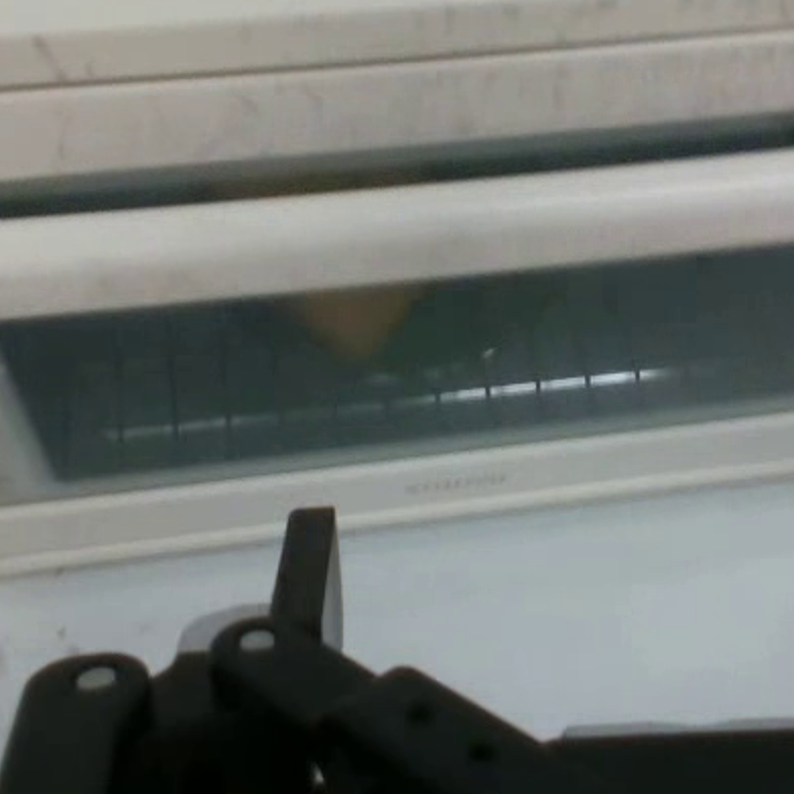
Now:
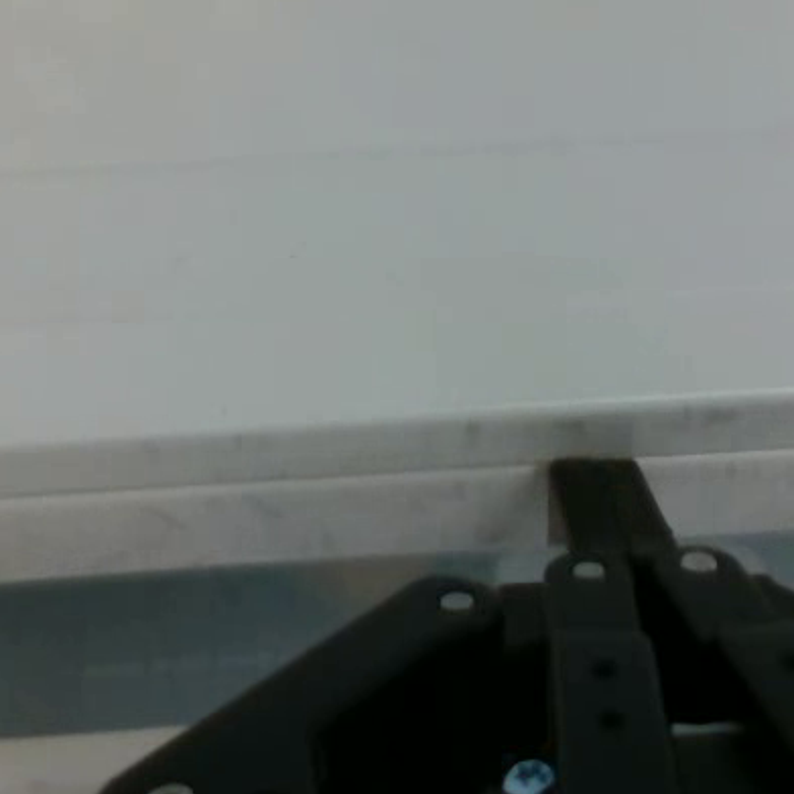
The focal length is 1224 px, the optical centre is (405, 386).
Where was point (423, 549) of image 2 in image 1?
[421, 138]
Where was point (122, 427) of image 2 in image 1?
[229, 20]
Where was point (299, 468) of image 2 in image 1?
[342, 58]
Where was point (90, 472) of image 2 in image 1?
[206, 59]
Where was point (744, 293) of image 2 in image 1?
out of view
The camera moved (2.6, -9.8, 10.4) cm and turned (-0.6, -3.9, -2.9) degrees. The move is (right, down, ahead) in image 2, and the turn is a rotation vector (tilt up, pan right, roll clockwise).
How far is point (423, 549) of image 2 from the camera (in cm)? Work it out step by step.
Same point in image 1: (421, 138)
Lens distortion: small
Without the rotation = (421, 138) rotated by (0.6, 3.9, 2.9) degrees = (518, 127)
Shift in y = 127 - 549 = -422 px
Pixels from centre = 127 - 386 = -259 px
Depth = (focal length * move down - pixels from centre * move ahead) / shift = (1224 * (-9.8) - (-259) * 10.4) / (-422) = (-11995.2 - (-2693.6)) / (-422) = -9301.6 / (-422) = 22.0 cm
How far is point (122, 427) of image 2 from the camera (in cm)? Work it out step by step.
Same point in image 1: (229, 20)
Lens distortion: small
Without the rotation = (229, 20) rotated by (0.6, 3.9, 2.9) degrees = (332, 2)
Shift in y = 2 - 427 = -425 px
Pixels from centre = 2 - 386 = -384 px
Depth = (focal length * move down - pixels from centre * move ahead) / shift = (1224 * (-9.8) - (-384) * 10.4) / (-425) = (-11995.2 - (-3993.6)) / (-425) = -8001.6 / (-425) = 18.8 cm
